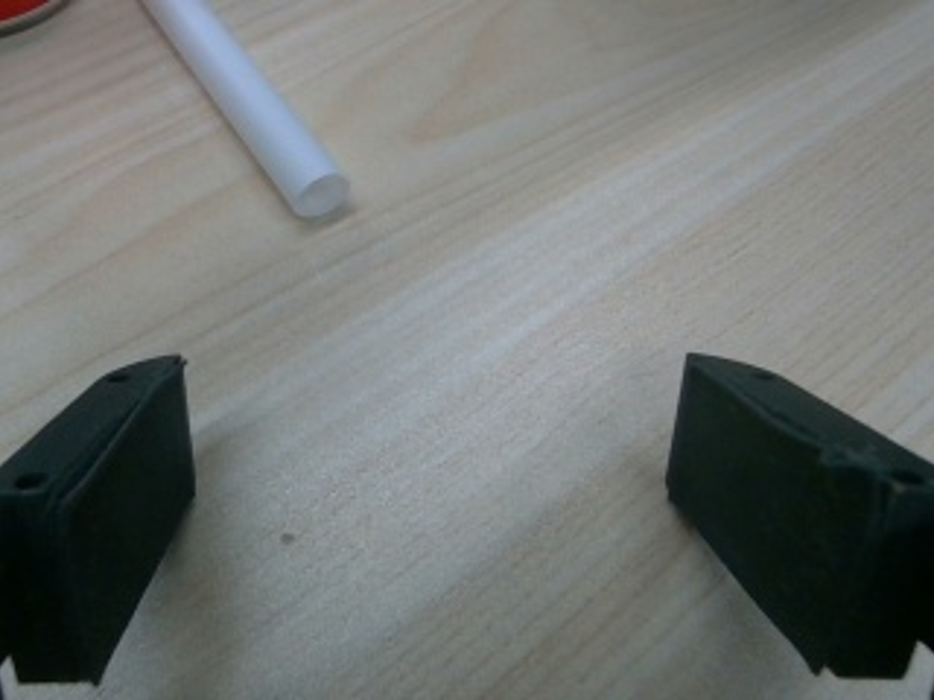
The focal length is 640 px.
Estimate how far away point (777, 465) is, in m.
0.07
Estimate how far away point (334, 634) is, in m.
0.09
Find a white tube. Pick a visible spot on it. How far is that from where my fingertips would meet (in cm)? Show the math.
Where the fingertips would meet: pixel (439, 392), depth ≈ 11.4 cm
White tube: pixel (293, 156), depth ≈ 12.5 cm
Forward = object depth - fingertip depth = 12.5 - 11.4 = 1.1 cm
Right of the fingertips ≈ -2.8 cm
Down from the fingertips ≈ -4.6 cm
Straight-line distance = √(forward² + right² + down²) = √(1.1² + (-2.8)² + (-4.6)²) = 5.5 cm
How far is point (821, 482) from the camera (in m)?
0.07
